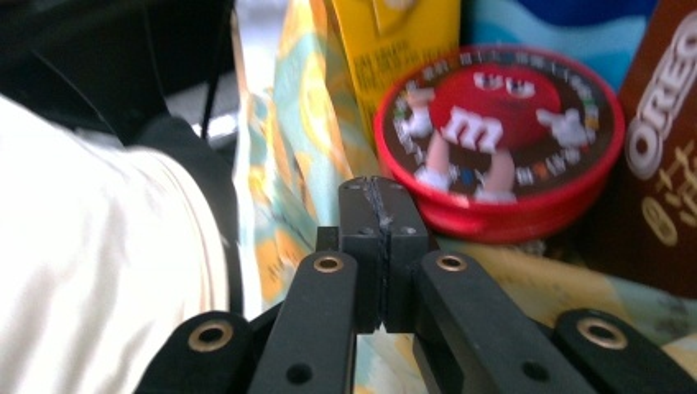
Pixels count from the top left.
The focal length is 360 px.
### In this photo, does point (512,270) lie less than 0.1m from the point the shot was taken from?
Yes

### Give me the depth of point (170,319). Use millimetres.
Around 170mm.

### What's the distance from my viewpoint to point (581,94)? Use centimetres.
Roughly 9.3cm.

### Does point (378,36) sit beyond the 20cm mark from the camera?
No

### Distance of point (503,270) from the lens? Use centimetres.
7.9cm or so.

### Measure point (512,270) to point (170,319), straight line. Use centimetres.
About 15.8cm, straight-line.

